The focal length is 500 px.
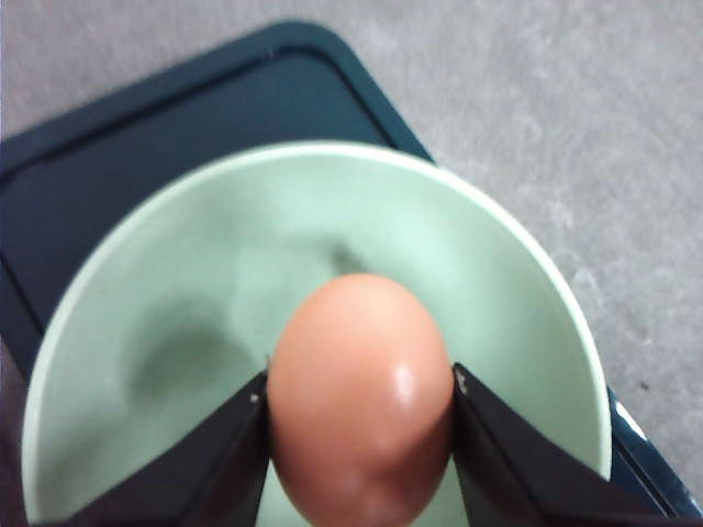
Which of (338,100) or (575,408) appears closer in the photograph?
(575,408)

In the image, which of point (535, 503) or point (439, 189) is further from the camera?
point (439, 189)

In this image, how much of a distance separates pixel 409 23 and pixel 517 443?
0.679ft

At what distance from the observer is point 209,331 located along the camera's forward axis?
0.163m

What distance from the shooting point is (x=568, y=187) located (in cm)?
22.1

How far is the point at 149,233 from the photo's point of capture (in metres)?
0.129

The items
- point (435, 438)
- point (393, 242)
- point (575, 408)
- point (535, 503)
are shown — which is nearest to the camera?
point (535, 503)

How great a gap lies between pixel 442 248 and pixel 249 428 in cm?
8.3

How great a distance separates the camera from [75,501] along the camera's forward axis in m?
0.117

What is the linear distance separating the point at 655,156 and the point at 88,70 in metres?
0.251

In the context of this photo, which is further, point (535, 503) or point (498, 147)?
point (498, 147)

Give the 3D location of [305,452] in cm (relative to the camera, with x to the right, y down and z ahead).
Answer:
(-1.2, 3.9, 10.2)

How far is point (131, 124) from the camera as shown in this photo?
0.197 m

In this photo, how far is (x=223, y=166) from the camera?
13.3 centimetres

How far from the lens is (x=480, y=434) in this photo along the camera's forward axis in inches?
3.68

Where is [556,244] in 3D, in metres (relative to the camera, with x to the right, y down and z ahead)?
(0.081, -0.008, 0.212)

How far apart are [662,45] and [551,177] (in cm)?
10.6

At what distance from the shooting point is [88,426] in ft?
0.409

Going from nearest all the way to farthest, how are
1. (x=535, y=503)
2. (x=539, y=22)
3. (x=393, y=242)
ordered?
(x=535, y=503), (x=393, y=242), (x=539, y=22)

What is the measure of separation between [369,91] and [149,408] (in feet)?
0.489

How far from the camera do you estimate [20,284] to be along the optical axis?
173 millimetres

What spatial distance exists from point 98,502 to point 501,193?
184mm

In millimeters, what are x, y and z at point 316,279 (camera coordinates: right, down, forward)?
(-17, 6, 172)
